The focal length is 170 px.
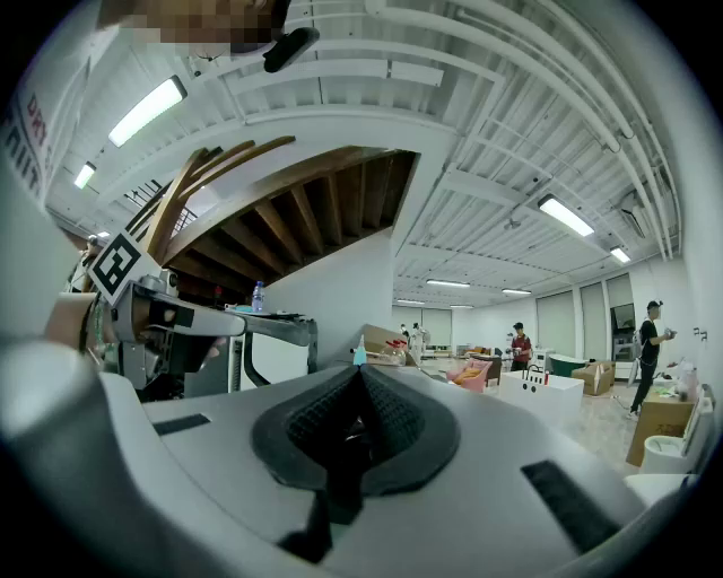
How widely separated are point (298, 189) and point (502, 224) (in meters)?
2.596

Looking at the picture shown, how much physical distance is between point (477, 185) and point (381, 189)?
96.2cm

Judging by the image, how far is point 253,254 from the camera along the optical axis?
142.9 centimetres

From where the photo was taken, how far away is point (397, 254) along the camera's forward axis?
297.5cm

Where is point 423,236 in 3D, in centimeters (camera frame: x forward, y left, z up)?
(271.1, -101.3, 81.5)

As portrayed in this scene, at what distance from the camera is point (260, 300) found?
98.8cm

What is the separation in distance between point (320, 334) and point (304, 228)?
1239mm

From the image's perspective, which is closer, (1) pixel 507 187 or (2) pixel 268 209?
(2) pixel 268 209

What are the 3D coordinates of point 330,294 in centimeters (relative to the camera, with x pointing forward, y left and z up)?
(212.1, 39.9, -11.0)

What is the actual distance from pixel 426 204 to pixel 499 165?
0.869m

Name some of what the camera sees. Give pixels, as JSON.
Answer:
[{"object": "clear bottle", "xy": [257, 297]}]

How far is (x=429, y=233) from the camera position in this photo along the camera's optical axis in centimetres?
257.6

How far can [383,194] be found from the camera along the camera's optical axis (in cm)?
162.3

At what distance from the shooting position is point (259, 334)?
2.433ft

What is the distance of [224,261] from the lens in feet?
4.169

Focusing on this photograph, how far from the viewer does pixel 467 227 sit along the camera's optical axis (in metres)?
2.266

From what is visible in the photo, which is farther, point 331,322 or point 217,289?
point 331,322

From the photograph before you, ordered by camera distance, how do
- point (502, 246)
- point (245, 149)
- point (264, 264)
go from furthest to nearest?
point (502, 246) > point (264, 264) > point (245, 149)
